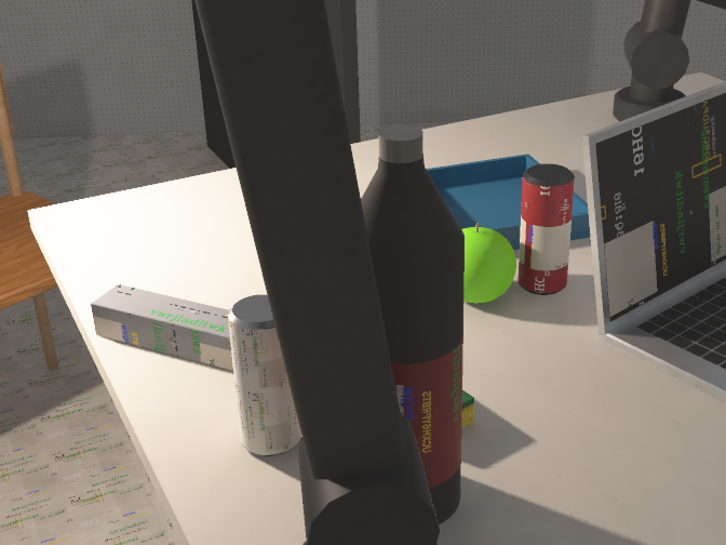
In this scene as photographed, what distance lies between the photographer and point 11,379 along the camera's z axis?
250.0 centimetres

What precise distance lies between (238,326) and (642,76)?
2.999 ft

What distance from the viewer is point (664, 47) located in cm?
149.6

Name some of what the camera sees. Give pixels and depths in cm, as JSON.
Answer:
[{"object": "laptop", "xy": [718, 256], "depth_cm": 113.0}, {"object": "can", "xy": [260, 380], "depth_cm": 85.3}, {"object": "box", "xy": [164, 324], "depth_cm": 102.6}]

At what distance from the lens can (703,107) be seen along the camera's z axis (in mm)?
1065

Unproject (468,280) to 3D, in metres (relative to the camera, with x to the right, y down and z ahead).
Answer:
(0.108, 0.008, 1.071)

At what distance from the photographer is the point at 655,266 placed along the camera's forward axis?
3.481 feet

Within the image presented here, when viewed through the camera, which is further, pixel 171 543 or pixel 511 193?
pixel 171 543

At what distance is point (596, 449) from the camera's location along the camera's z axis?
88.9 centimetres

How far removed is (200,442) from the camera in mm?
914

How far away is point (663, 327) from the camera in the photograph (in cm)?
103.6

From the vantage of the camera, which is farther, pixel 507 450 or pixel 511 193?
pixel 511 193

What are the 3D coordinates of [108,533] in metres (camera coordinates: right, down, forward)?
(-0.491, 0.504, 2.015)

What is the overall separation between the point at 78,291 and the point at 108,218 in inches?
7.43

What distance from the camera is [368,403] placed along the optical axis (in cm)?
62.7

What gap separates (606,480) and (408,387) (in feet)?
0.717

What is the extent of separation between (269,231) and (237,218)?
29.77 inches
